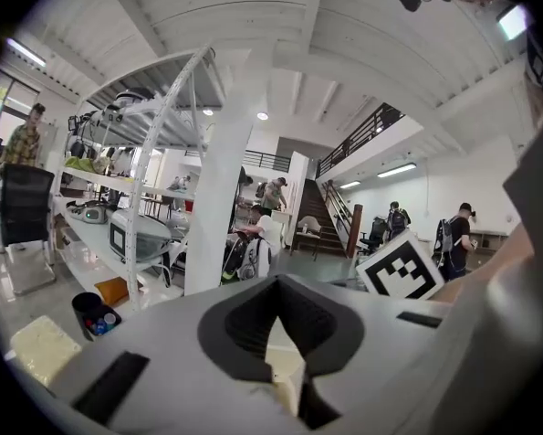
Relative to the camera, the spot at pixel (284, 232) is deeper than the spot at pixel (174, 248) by 1.96 meters.
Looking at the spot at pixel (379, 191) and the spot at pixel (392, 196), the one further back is the spot at pixel (379, 191).
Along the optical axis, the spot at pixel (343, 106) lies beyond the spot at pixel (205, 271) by 3.11 meters.
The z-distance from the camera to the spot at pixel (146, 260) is 0.57 meters.
